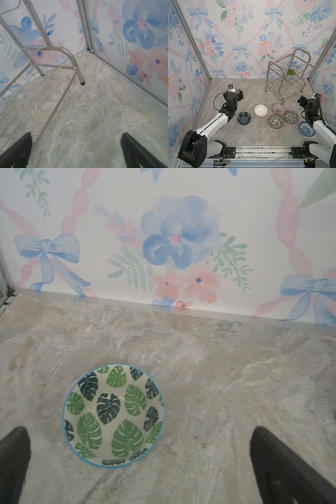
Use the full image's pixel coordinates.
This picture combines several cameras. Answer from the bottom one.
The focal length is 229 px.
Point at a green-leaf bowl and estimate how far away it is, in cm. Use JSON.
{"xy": [114, 416], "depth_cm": 31.8}
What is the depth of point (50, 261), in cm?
51.3
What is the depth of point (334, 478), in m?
0.285
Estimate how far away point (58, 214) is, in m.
0.449
